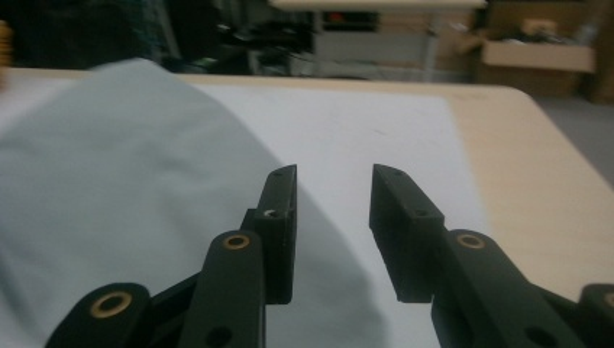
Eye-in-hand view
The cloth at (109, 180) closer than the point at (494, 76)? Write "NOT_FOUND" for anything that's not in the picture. yes
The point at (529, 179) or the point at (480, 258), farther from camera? the point at (529, 179)
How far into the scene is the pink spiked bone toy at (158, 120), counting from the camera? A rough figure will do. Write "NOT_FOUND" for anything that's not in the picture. NOT_FOUND
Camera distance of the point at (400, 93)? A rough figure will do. 39 centimeters
